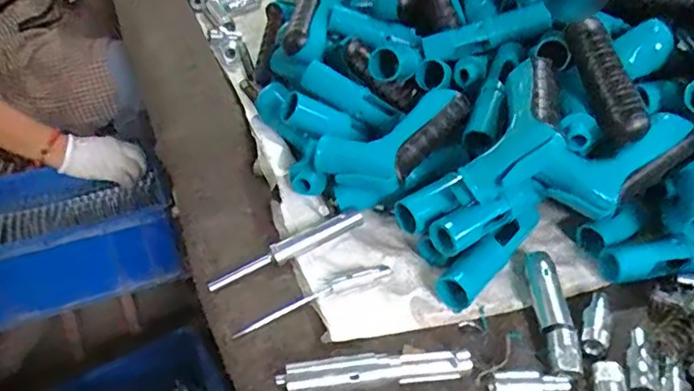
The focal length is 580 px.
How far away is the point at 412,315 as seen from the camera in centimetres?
44.0

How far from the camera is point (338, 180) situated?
1.584ft

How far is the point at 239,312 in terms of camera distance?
1.455ft

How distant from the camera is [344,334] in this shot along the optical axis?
0.422 metres

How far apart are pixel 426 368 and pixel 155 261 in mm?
561

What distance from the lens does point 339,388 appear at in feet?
1.254

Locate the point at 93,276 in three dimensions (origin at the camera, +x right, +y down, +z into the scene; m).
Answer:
(-0.358, 0.115, 0.816)

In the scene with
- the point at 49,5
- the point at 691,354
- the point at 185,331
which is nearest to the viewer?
the point at 691,354

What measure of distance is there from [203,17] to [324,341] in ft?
1.914

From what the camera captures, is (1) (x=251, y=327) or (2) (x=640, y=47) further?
(2) (x=640, y=47)

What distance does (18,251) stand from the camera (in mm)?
756

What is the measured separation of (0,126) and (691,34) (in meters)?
0.886

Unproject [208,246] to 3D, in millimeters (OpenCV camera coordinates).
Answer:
(-120, 44, 498)

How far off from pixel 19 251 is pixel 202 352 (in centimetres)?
33.2

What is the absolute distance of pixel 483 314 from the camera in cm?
44.0

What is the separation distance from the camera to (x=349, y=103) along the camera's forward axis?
0.547 meters

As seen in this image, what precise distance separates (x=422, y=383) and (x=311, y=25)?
369 millimetres

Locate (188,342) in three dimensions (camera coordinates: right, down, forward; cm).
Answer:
(-26.0, 24.0, 94.7)

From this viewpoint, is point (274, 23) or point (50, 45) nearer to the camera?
point (274, 23)

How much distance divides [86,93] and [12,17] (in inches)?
7.55

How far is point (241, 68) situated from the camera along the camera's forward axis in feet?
2.359

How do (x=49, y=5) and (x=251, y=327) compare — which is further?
(x=49, y=5)

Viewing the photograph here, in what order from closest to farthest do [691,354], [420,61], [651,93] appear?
[691,354], [651,93], [420,61]
